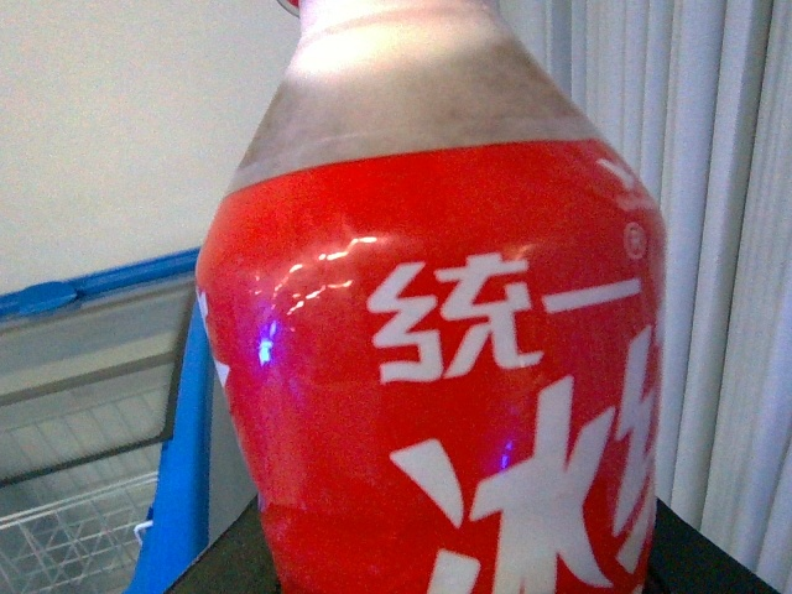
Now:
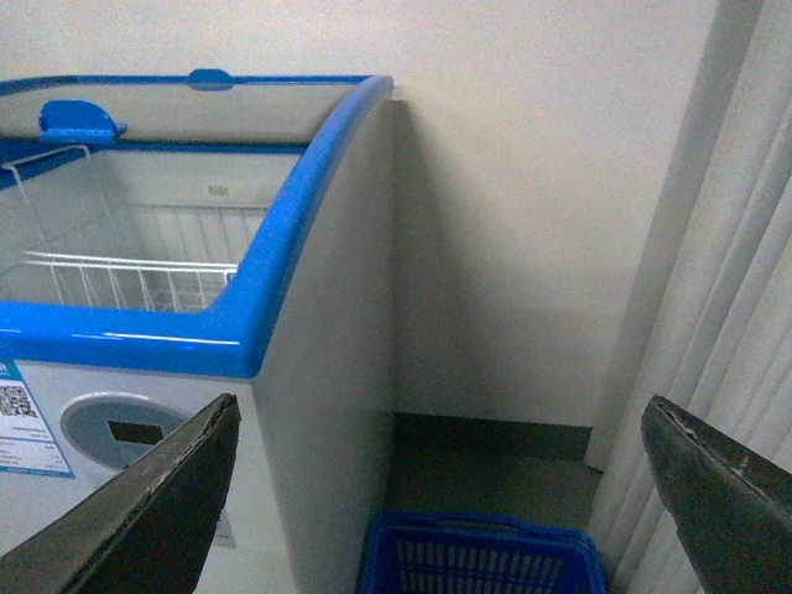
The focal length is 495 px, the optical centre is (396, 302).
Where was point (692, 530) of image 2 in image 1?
on the gripper
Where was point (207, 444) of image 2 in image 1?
on the gripper
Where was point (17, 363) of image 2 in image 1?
out of view
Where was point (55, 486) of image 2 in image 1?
out of view
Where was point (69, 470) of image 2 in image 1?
out of view
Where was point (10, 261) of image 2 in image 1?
out of view
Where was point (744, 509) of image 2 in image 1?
on the gripper
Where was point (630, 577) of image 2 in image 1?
out of view
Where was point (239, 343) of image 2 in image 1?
out of view
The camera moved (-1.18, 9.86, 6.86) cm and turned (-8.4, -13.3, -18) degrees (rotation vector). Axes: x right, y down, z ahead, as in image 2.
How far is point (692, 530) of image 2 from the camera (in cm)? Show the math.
In image 1: it moves with the camera, so can't triangulate
Estimated depth: about 8.5 cm
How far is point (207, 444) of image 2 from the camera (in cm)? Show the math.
In image 1: it moves with the camera, so can't triangulate
Estimated depth: about 8.4 cm
